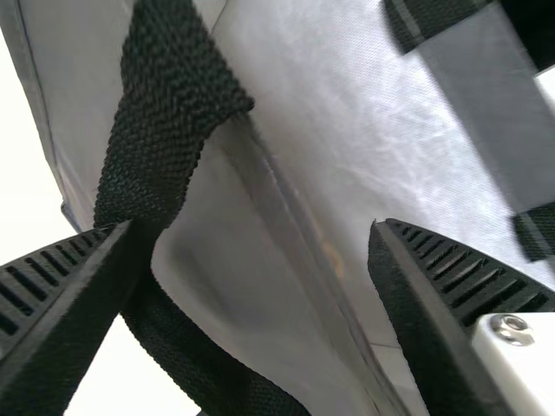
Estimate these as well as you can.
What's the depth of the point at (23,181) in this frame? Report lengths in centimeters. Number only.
38.1

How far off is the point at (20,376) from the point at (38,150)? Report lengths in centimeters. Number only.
42.2

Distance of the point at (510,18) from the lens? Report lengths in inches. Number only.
5.5

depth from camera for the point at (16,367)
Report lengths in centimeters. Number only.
6.1

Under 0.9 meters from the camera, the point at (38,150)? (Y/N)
Y.

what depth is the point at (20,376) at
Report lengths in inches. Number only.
2.4

